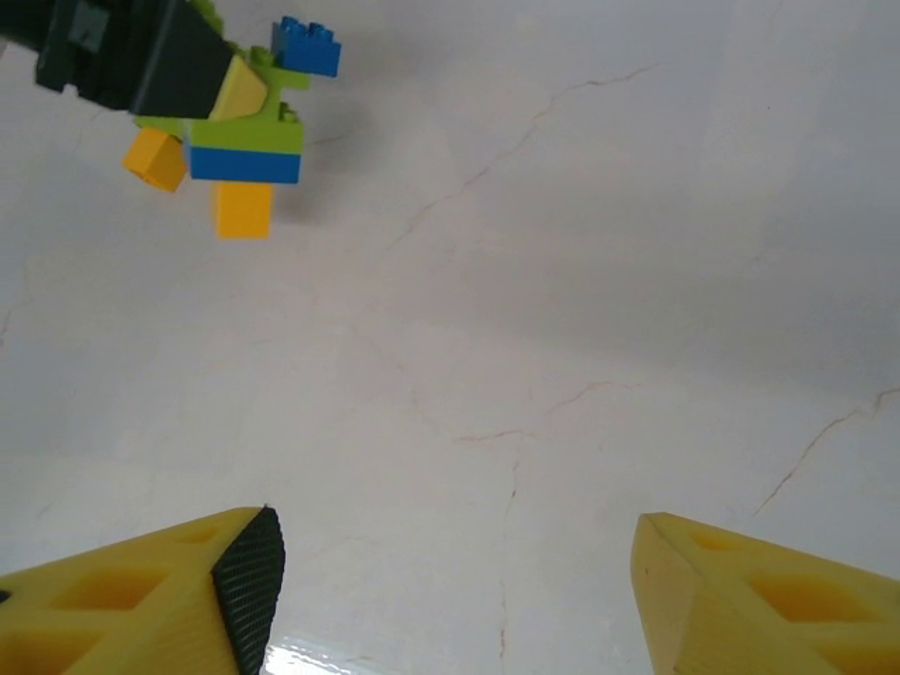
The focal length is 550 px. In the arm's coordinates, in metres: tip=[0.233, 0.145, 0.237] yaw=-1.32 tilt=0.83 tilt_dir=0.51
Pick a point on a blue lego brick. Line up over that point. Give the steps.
Blue lego brick: pixel (304, 48)
Spot straight below the gripper: (566, 528)
Error right in the picture: about -0.119 m
Error up in the picture: about 0.254 m
Picture right, in the arm's axes = (cos(yaw), sin(yaw)) = (cos(-1.32), sin(-1.32)) = (0.248, -0.969)
Picture up, in the arm's axes = (-sin(yaw), cos(yaw)) = (0.969, 0.248)
Move = error right * picture right + error up * picture up = -0.119 * (0.248, -0.969) + 0.254 * (0.969, 0.248) = (0.217, 0.178) m
New position = tip + move = (0.233, 0.145) + (0.217, 0.178) = (0.450, 0.323) m
Distance to move = sqrt(0.217^2 + 0.178^2) = 0.281 m
Already lined up (within 0.02 m)? 0.281 >= 0.02, so no
